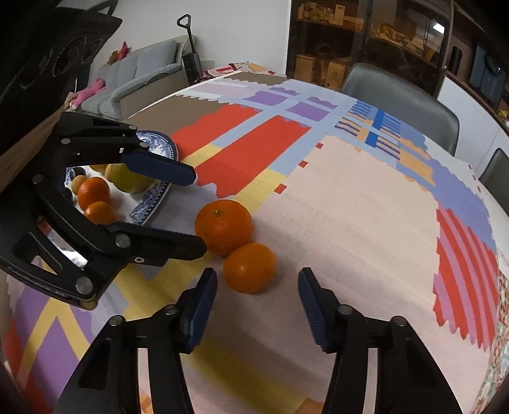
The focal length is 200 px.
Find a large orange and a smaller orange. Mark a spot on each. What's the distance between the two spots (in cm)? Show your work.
Large orange: pixel (223, 223), depth: about 12.5 cm
Smaller orange: pixel (250, 267), depth: about 11.3 cm
Offset across the image: about 3.1 cm
Depth offset = 12.5 - 11.3 = 1.2 cm
Distance = sqrt(offset across the image^2 + depth offset^2) = sqrt(3.1^2 + 1.2^2) = 3.3 cm
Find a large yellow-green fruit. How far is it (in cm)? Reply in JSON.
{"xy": [128, 182], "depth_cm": 15.0}
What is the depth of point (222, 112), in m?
0.284
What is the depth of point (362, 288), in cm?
13.0
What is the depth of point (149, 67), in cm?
144.2
